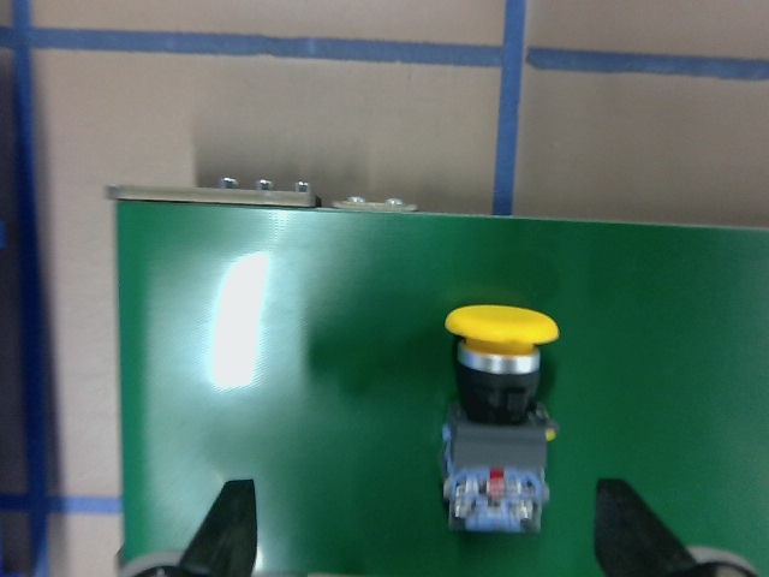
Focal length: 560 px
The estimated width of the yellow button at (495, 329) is 1.9 centimetres.
